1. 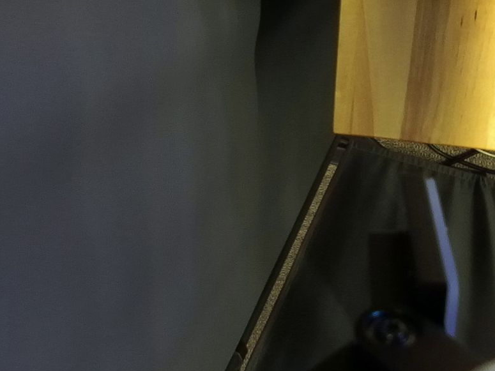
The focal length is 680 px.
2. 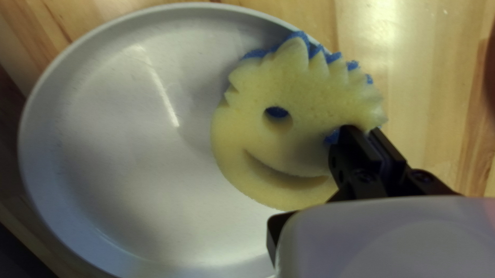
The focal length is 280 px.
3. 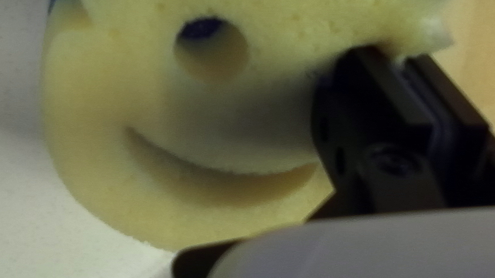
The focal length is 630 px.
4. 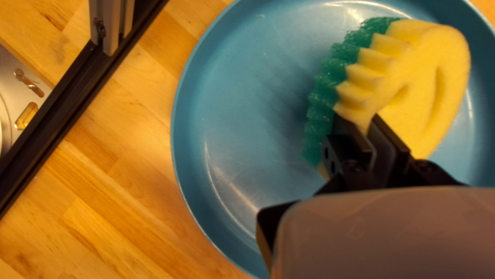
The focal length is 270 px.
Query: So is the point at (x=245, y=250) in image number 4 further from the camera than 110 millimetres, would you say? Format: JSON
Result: {"result": true}
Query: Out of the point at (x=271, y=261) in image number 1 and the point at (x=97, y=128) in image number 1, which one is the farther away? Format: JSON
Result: {"result": "point at (x=271, y=261) in image number 1"}
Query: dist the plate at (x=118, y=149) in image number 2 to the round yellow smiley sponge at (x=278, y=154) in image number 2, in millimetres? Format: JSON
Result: {"result_mm": 121}
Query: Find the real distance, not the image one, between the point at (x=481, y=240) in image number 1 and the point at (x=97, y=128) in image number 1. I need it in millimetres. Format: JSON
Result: {"result_mm": 735}
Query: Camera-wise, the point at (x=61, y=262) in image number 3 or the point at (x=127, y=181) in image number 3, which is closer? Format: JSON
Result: {"result": "point at (x=127, y=181) in image number 3"}
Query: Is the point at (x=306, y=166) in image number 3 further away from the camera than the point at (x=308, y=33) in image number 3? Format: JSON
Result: {"result": true}
